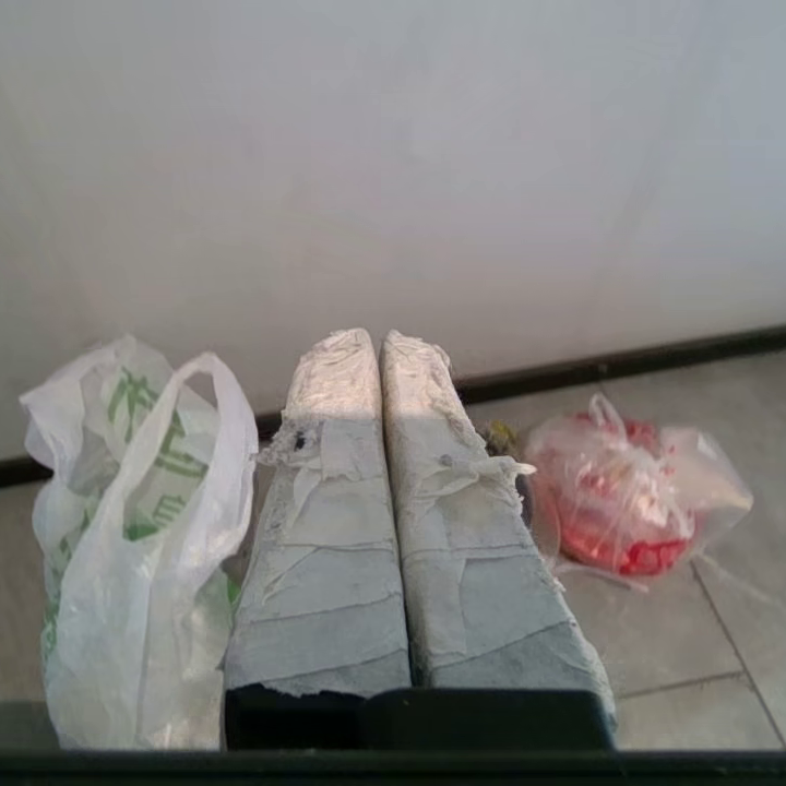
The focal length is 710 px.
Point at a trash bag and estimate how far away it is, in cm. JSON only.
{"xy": [639, 489], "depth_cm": 69.3}
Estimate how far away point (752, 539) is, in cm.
76.7
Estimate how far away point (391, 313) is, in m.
0.74
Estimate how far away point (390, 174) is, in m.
0.60
